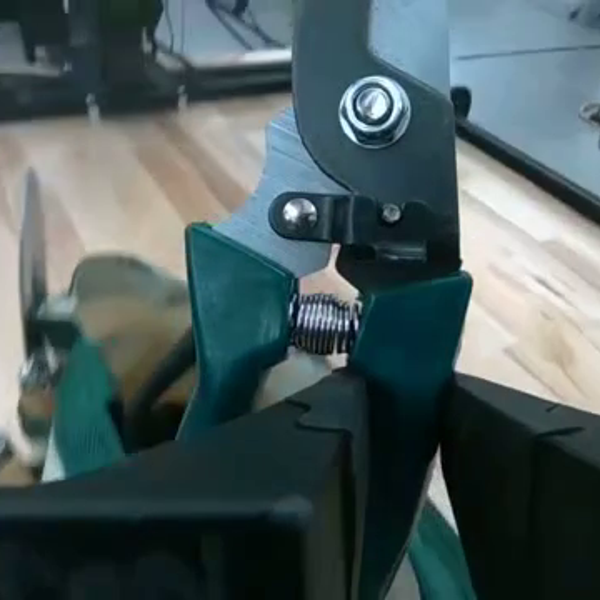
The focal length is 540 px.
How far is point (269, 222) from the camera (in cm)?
10.4
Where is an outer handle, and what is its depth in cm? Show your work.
Position in the image: (242, 289)
Edges: (193, 331), (288, 335)
Span in pixels = √((288 − 193)² + (335 − 331)²) = 95 px
Physical span ≈ 1.8 cm
Distance = focal length × physical span ÷ span in pixels = 540 × 1.8 ÷ 95 = 10.2 cm
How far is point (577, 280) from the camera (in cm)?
50.6
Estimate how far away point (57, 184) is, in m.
0.52
